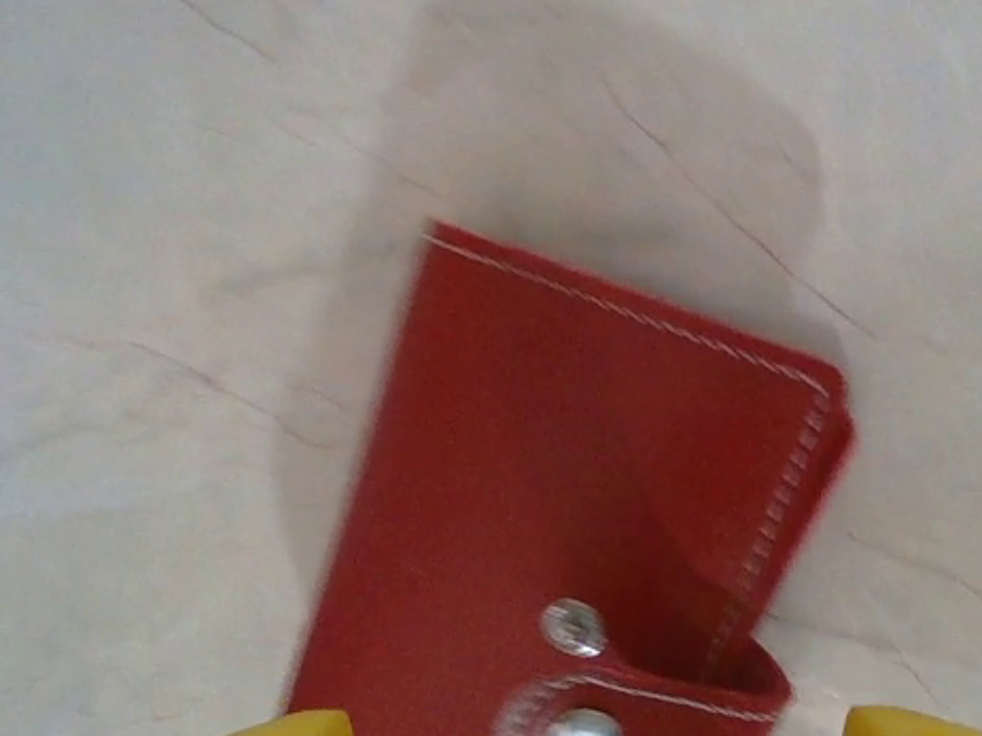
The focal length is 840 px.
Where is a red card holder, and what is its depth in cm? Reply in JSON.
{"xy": [599, 471], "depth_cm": 12.9}
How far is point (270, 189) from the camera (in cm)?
16.6
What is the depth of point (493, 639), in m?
0.138
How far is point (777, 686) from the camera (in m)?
0.129
